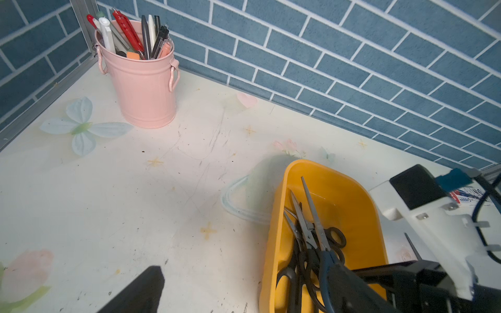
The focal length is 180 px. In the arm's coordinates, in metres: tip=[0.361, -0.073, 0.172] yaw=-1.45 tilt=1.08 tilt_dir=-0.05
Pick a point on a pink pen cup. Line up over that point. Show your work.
Pink pen cup: at (143, 89)
Spot straight below the gripper: (206, 279)
Gap right in the picture ≈ -0.128 m
Gap up in the picture ≈ 0.223 m
Picture right, in the arm's axes = (cos(yaw), sin(yaw)) = (cos(-1.45), sin(-1.45)) = (0.121, -0.993)
Picture up, in the arm's axes = (-sin(yaw), cos(yaw)) = (0.993, 0.121)
Move = gap right × picture right + gap up × picture up = -0.128 × (0.121, -0.993) + 0.223 × (0.993, 0.121) = (0.206, 0.154) m
Goal = tip + move = (0.361, -0.073) + (0.206, 0.154) = (0.567, 0.081) m
Distance to move = √(0.206² + 0.154²) = 0.257 m
Lined up to begin with (within 0.02 m)? 0.257 ≥ 0.02, so no
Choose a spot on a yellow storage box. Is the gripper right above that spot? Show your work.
Yellow storage box: at (272, 244)
Spot straight below the gripper: (206, 279)
Gap right in the picture ≈ 0.075 m
Gap up in the picture ≈ 0.035 m
Picture right, in the arm's axes = (cos(yaw), sin(yaw)) = (cos(-1.45), sin(-1.45)) = (0.121, -0.993)
Picture up, in the arm's axes = (-sin(yaw), cos(yaw)) = (0.993, 0.121)
Move = gap right × picture right + gap up × picture up = 0.075 × (0.121, -0.993) + 0.035 × (0.993, 0.121) = (0.044, -0.070) m
Goal = tip + move = (0.361, -0.073) + (0.044, -0.070) = (0.405, -0.143) m
Distance to move = √(0.044² + (-0.070)²) = 0.083 m
Lined up (within 0.02 m)? 0.083 ≥ 0.02, so no
